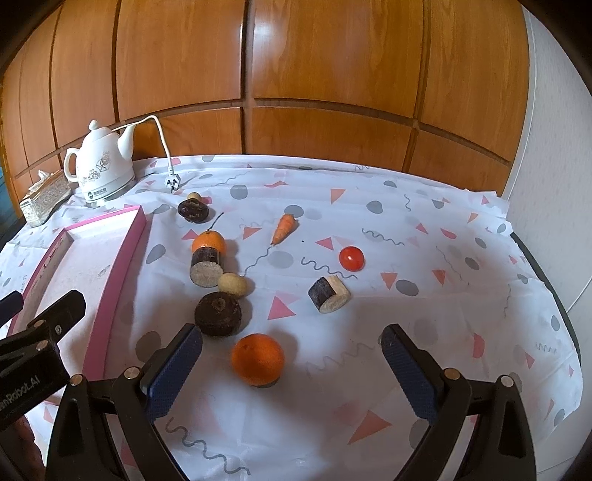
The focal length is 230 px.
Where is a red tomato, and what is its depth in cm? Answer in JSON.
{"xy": [350, 256], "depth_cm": 25.9}
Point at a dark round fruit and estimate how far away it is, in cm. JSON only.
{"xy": [194, 211], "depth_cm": 30.0}
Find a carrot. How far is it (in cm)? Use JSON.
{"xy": [286, 224], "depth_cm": 30.7}
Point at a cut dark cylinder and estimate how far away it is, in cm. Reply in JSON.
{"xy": [206, 271], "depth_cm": 21.7}
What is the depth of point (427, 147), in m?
0.434
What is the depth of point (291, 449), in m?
0.116
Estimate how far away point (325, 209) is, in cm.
36.7
